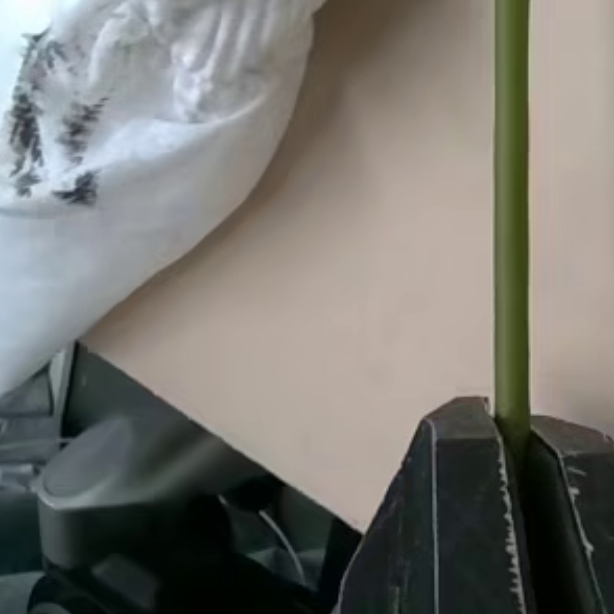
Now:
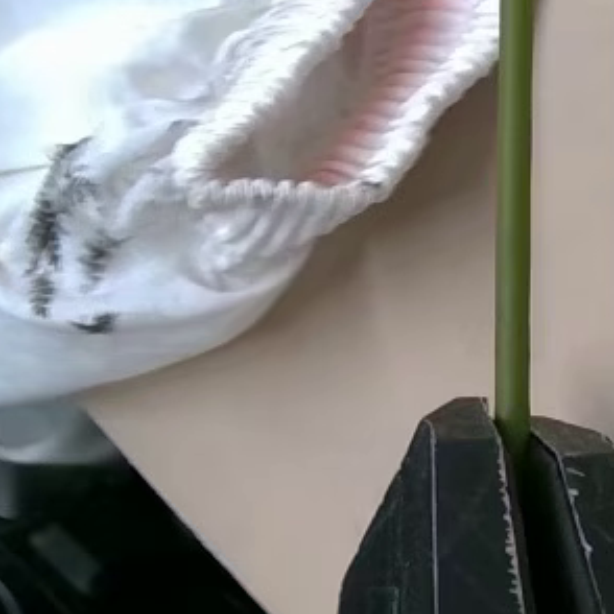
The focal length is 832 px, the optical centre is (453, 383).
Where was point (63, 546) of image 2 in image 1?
[123, 569]
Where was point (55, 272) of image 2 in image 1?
[39, 167]
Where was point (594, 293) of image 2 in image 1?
out of view
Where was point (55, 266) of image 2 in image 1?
[39, 161]
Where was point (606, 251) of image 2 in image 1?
out of view
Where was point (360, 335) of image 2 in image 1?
[348, 142]
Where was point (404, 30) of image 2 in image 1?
out of view
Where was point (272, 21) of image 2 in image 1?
out of view
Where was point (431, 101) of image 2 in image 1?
out of view
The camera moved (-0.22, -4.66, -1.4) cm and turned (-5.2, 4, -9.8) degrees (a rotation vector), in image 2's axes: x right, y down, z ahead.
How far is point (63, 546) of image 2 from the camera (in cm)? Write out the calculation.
In image 1: (123, 569)
Lens distortion: small
Corrected for the turn = (123, 569) rotated by (5.2, -4, 9.8) degrees = (38, 431)
Parallax in y = 431 − 546 = -115 px
Pixels from centre = 431 − 383 = 48 px
Depth = (focal length × move down − pixels from centre × move ahead) ÷ parallax = (832 × (-4.66) − 48 × (-1.4)) ÷ (-115) = (-3877.12 − (-67.2)) ÷ (-115) = -3809.92 ÷ (-115) = 33.1 cm
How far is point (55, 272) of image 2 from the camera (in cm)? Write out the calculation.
In image 1: (39, 167)
Lens distortion: too large to triangulate
Depth ≈ 15.5 cm
